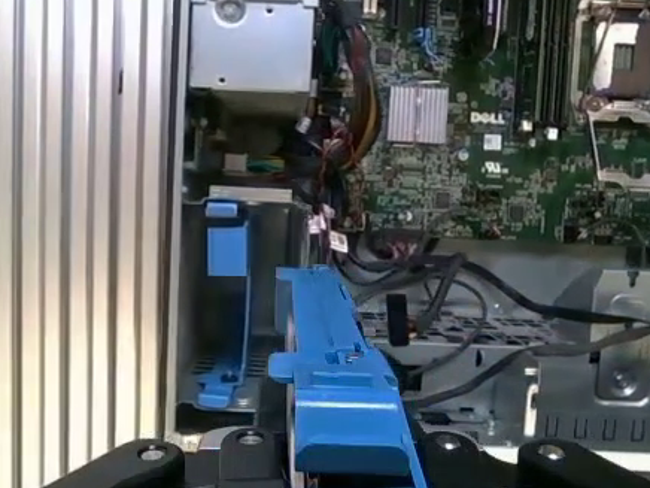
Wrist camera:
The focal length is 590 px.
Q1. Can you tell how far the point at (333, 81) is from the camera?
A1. approximately 43.0 cm

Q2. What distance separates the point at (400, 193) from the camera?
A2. approximately 45.7 cm

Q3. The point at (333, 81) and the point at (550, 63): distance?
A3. approximately 16.7 cm

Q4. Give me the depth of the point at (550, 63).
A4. approximately 44.9 cm

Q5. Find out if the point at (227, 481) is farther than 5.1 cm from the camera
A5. yes

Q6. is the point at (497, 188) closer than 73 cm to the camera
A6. yes

